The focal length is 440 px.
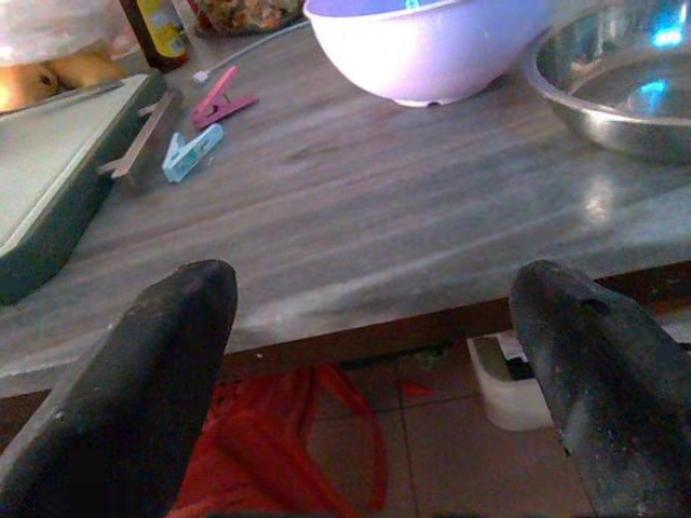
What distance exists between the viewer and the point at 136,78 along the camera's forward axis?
407 mm

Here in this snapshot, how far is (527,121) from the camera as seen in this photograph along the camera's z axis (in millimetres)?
213

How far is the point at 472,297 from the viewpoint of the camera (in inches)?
6.26

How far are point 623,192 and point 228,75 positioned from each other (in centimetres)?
26.9

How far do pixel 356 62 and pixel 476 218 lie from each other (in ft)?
0.35

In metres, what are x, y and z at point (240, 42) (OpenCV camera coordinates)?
(-0.117, -0.236, 0.480)

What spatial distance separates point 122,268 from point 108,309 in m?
0.03

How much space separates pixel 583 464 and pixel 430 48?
0.18 meters

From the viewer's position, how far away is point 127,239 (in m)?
0.23

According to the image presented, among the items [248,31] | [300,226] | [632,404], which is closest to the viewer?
[632,404]

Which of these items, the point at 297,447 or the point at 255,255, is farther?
the point at 297,447

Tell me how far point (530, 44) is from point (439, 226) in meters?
0.10

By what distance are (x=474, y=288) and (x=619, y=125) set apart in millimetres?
76

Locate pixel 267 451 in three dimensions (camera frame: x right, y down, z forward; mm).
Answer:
(-83, 203, 456)

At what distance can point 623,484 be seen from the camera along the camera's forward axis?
6.3 centimetres

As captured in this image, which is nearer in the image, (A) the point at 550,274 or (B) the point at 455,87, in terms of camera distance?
(A) the point at 550,274

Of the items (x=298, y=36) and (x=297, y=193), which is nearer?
(x=297, y=193)

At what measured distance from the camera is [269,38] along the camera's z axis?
453 millimetres

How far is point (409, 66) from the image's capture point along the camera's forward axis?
210 mm

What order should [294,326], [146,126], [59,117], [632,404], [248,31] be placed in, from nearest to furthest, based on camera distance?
[632,404] < [294,326] < [146,126] < [59,117] < [248,31]

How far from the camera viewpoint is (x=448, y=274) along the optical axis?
15.9 cm

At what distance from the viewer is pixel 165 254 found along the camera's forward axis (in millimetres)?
215

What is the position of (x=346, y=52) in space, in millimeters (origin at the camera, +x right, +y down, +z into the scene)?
(0, -104, 221)
